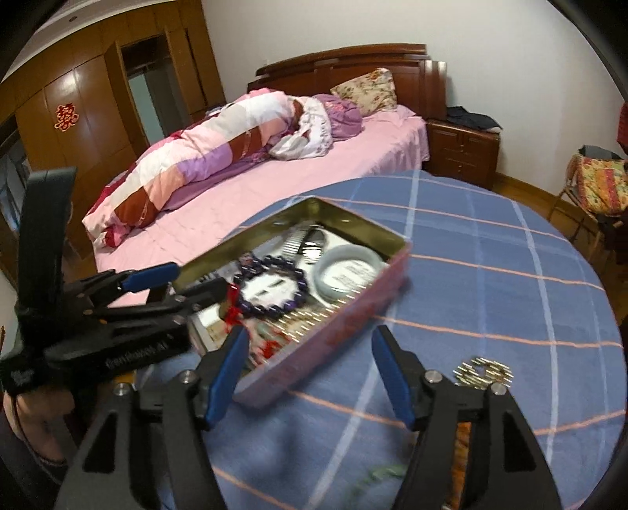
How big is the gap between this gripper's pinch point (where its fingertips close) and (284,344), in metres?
0.069

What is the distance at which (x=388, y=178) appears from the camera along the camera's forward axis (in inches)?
14.34

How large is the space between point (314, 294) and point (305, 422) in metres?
0.121

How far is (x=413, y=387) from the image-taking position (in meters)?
0.071

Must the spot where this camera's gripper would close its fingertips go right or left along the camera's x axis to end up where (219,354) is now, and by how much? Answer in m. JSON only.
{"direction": "left", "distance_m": 0.037}

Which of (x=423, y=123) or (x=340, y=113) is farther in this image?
(x=423, y=123)

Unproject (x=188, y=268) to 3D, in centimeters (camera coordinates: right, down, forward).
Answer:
(-12.2, 0.1, 23.0)

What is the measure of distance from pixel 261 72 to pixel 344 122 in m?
1.706

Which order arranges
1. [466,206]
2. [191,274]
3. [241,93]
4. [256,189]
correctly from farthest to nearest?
[241,93] > [256,189] > [466,206] > [191,274]

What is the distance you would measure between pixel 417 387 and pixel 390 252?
0.580 ft

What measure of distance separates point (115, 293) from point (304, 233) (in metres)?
0.207

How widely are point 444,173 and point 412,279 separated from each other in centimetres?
159.2

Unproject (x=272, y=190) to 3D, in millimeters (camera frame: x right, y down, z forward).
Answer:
(-111, -257, 757)

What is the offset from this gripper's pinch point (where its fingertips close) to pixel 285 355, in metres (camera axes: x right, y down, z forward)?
(-0.014, 0.018, 0.016)

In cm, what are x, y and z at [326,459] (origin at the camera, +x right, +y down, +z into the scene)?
(1.4, 13.2, 12.7)

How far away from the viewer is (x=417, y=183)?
13.46 inches

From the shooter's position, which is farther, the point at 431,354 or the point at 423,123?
the point at 423,123

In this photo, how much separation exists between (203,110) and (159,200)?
7.957 ft

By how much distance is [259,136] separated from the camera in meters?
0.890

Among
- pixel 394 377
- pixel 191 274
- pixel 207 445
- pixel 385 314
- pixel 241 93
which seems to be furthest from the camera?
pixel 241 93

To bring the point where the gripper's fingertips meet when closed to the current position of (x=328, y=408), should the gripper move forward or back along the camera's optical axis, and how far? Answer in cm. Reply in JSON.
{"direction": "forward", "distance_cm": 2.7}

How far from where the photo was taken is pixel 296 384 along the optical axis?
6.91 inches

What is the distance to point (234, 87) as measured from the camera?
7.621 ft

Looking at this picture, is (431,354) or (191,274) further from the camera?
(191,274)

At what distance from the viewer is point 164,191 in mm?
770

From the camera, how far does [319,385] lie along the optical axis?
17.2 cm

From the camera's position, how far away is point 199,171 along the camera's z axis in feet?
2.706
